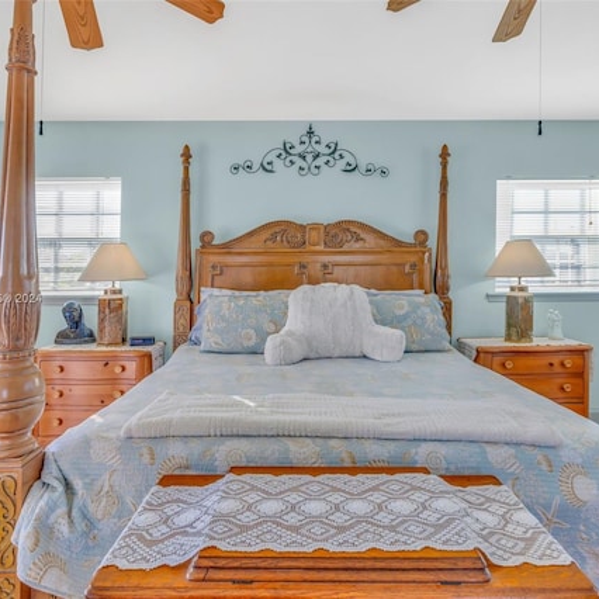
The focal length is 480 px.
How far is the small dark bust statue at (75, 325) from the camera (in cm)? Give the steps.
Edges: (75, 301), (75, 344)
Real size ~ 29.8 cm
Size in pixels = 344 - 301 = 43 px
Distance = focal length * real size / size in pixels = 480 * 29.8 / 43 = 332.7 cm
